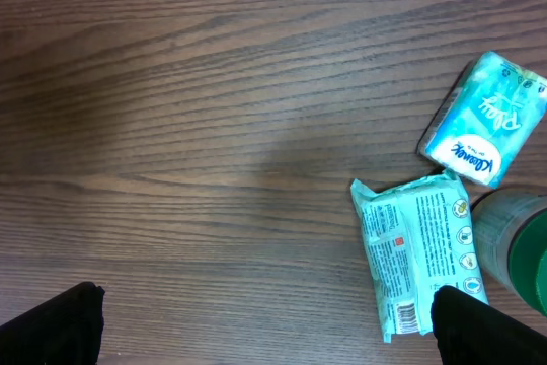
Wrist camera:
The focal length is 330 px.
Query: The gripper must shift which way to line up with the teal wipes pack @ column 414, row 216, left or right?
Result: right
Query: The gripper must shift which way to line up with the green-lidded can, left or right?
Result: right
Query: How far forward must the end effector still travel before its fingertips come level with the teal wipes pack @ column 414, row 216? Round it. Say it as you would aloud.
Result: five inches
